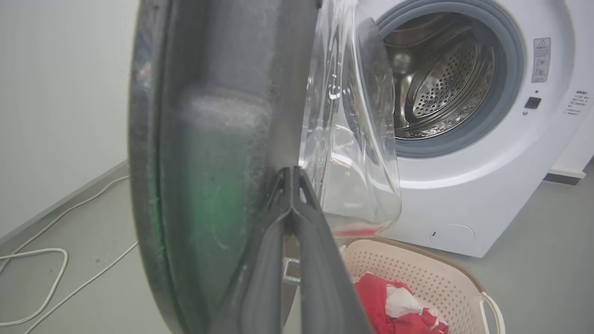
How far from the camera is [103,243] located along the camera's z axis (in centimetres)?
69.6

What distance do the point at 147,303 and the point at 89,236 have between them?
36.7cm

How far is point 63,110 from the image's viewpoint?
68.8 cm

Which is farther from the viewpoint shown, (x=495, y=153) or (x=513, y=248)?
(x=513, y=248)

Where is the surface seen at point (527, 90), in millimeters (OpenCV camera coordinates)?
(463, -137, 429)

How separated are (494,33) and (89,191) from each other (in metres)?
1.332

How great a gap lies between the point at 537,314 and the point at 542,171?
39.0 centimetres

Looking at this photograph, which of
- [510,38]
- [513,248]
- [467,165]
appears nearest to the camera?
[510,38]

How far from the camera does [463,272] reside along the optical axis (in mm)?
479

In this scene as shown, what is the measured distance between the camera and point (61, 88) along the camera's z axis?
0.665 meters

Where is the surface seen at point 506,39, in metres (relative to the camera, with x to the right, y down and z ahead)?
(0.391, -0.222, 0.398)

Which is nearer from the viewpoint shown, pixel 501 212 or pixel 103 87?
pixel 501 212

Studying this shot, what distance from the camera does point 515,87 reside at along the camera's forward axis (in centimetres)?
43.2

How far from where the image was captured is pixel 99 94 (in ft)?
2.563

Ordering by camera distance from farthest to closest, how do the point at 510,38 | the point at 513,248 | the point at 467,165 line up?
the point at 513,248 → the point at 467,165 → the point at 510,38

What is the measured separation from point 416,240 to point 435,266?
0.165 m

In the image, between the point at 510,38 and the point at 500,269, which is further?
the point at 500,269

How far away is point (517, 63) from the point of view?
0.413m

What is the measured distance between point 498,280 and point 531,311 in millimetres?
97

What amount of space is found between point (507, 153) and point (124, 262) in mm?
1033

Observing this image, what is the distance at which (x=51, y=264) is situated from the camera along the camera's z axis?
2.049 ft

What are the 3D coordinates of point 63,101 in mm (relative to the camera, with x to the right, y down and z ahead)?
(-729, -183, 681)

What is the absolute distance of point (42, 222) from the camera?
75.3 centimetres
